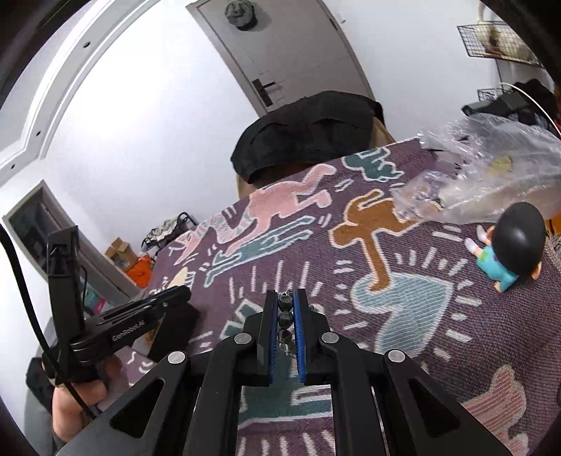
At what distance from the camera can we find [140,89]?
3.748 feet

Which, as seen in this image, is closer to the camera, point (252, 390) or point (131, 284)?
point (252, 390)

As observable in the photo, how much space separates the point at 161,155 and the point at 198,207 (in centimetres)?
60.4

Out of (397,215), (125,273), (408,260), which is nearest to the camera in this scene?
(408,260)

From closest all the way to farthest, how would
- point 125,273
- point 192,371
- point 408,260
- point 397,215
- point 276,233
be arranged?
point 192,371
point 408,260
point 397,215
point 276,233
point 125,273

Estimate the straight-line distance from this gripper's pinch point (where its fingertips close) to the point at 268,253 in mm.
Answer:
237

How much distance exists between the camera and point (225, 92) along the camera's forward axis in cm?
128.4

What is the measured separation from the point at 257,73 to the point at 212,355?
168.9cm

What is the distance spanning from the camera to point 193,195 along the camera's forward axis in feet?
5.920

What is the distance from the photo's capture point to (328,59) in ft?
3.703

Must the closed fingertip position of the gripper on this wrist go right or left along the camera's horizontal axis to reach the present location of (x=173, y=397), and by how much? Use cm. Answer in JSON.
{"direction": "left", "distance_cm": 3.3}

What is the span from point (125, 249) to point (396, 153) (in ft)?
8.814

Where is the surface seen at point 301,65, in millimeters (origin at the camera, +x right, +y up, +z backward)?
(122, 1261, -1165)

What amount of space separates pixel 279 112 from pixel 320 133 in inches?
7.13

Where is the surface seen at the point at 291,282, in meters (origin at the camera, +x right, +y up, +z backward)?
(0.010, -0.055, -0.293)

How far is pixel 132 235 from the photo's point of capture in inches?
80.48

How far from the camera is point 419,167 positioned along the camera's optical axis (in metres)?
0.325

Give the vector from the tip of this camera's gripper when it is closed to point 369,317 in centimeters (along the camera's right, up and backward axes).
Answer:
(8.7, -4.2, -7.3)

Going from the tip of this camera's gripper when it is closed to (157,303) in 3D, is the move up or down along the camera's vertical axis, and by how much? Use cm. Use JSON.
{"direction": "down", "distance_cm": 2.0}

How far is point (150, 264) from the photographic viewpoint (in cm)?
217.4

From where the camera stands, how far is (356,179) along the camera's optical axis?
0.389m

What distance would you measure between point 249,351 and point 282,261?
257 millimetres

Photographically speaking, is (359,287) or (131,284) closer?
(359,287)

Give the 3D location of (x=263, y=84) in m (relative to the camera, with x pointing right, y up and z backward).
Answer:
(-0.150, 1.136, -1.254)

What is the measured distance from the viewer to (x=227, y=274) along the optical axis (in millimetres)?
377

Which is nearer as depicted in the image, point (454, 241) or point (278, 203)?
point (454, 241)

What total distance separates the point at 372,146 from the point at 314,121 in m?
0.182
